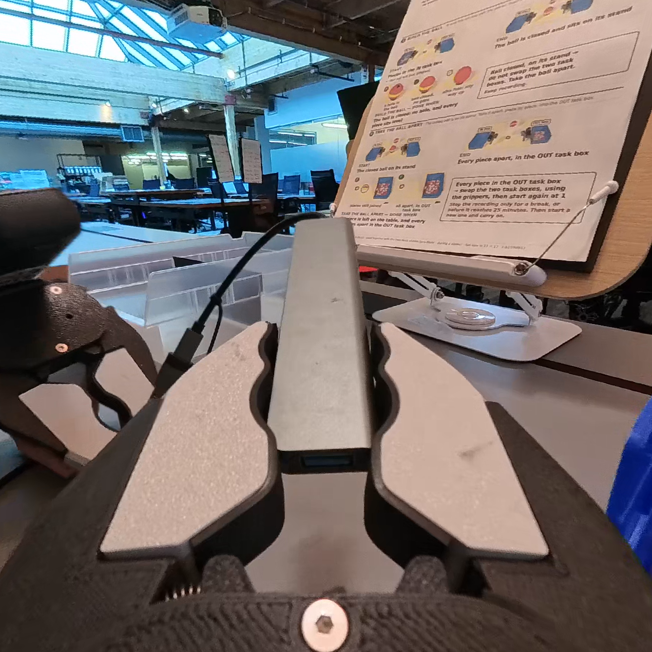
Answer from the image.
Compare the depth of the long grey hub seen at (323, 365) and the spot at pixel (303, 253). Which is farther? The spot at pixel (303, 253)
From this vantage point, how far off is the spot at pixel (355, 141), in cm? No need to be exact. Roughly 53cm
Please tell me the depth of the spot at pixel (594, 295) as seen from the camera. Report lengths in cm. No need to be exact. Roughly 32cm
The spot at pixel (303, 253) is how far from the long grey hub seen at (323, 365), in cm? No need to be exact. Roughly 7cm
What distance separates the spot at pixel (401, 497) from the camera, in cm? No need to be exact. Roughly 7cm
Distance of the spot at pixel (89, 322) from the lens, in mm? Roughly 249mm
